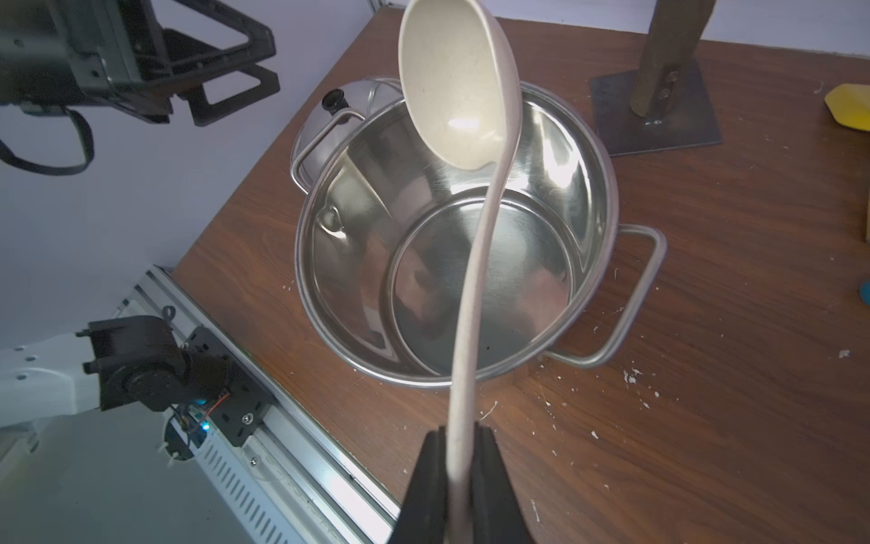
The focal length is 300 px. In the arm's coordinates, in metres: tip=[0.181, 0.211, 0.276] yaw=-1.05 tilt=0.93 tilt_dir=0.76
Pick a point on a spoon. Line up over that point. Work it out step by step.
Spoon: at (457, 66)
Where the gripper would land: (523, 433)
Offset right in the picture: about 0.002 m
Offset up in the picture: about 0.171 m
Picture right, in the arm's axes = (cos(yaw), sin(yaw)) = (cos(-1.05), sin(-1.05)) = (0.498, -0.867)
Picture up, in the arm's axes = (-sin(yaw), cos(yaw)) = (0.867, 0.498)
Move = offset right * picture right + offset up * picture up = 0.002 * (0.498, -0.867) + 0.171 * (0.867, 0.498) = (0.149, 0.083) m
Target = tip + move = (0.181, 0.211) + (0.149, 0.083) = (0.330, 0.294) m
Length of the move = sqrt(0.149^2 + 0.083^2) = 0.171 m
Lined up before the move (within 0.02 m)? 0.171 >= 0.02, so no
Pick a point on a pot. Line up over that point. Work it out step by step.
Pot: at (391, 210)
Where the gripper would land: (523, 433)
Offset right in the picture: about -0.132 m
Offset up in the picture: about 0.235 m
Picture right, in the arm's axes = (cos(yaw), sin(yaw)) = (cos(-1.05), sin(-1.05)) = (0.498, -0.867)
Picture up, in the arm's axes = (-sin(yaw), cos(yaw)) = (0.867, 0.498)
Move = offset right * picture right + offset up * picture up = -0.132 * (0.498, -0.867) + 0.235 * (0.867, 0.498) = (0.138, 0.231) m
Target = tip + move = (0.181, 0.211) + (0.138, 0.231) = (0.319, 0.442) m
Length of the move = sqrt(0.138^2 + 0.231^2) = 0.269 m
Lined up before the move (within 0.02 m)? 0.269 >= 0.02, so no
